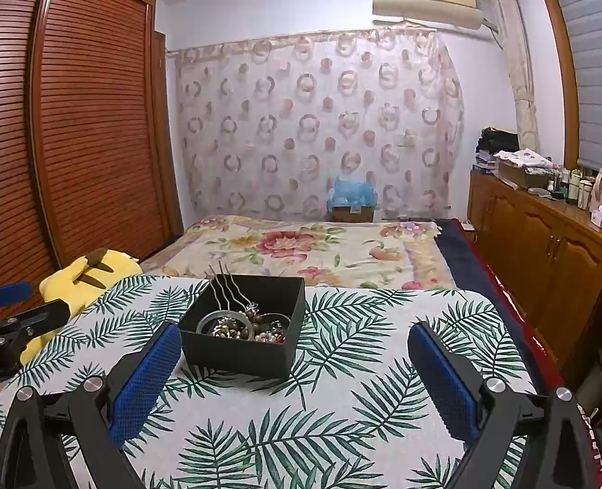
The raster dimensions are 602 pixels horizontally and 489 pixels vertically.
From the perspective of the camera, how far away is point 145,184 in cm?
121.9

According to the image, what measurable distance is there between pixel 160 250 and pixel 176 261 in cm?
26.3

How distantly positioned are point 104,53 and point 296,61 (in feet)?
4.761

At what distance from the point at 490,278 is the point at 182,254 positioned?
1.268 metres

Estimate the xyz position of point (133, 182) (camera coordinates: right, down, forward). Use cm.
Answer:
(-78.2, -29.5, 112.6)

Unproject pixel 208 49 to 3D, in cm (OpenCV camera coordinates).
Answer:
(-75.4, -162.0, 183.1)

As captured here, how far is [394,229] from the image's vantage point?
1.404 metres

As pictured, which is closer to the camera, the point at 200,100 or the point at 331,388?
the point at 331,388

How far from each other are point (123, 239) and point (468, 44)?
2686 mm

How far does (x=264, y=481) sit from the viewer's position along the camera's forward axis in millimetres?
169

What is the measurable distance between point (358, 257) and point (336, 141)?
1208 millimetres

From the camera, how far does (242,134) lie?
2093mm

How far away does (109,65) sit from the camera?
82.0cm

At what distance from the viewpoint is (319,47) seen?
5.749 feet

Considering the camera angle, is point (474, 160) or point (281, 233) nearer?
point (281, 233)

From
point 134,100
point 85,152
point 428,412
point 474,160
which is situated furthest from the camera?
point 474,160

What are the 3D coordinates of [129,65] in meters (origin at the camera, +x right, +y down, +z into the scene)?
(-0.803, -0.849, 0.941)

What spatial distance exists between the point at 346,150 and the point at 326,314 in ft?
6.202

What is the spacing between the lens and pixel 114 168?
0.989m

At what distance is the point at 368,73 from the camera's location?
1785mm

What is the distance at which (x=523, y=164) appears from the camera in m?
1.178

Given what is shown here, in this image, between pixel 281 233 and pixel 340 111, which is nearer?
pixel 281 233

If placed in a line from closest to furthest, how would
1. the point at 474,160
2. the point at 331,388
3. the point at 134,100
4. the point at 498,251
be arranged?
the point at 331,388 < the point at 134,100 < the point at 498,251 < the point at 474,160
